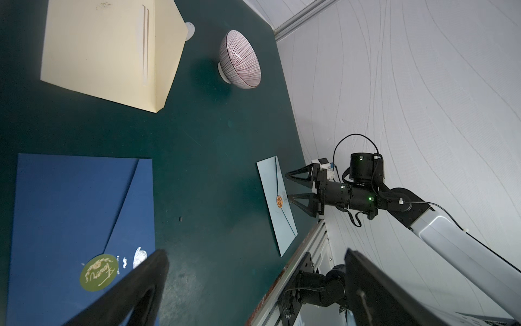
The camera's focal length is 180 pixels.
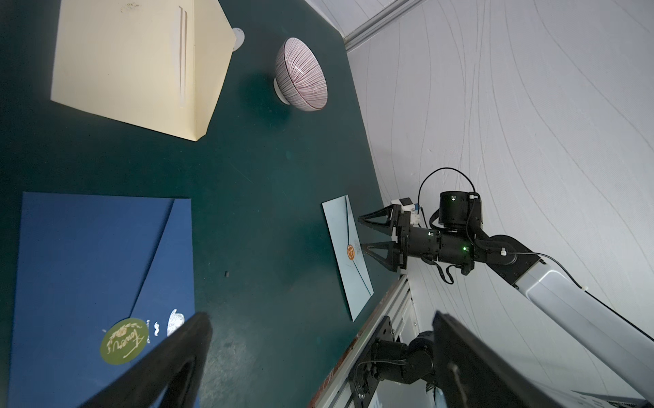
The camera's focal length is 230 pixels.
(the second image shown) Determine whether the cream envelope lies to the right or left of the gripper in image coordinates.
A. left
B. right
A
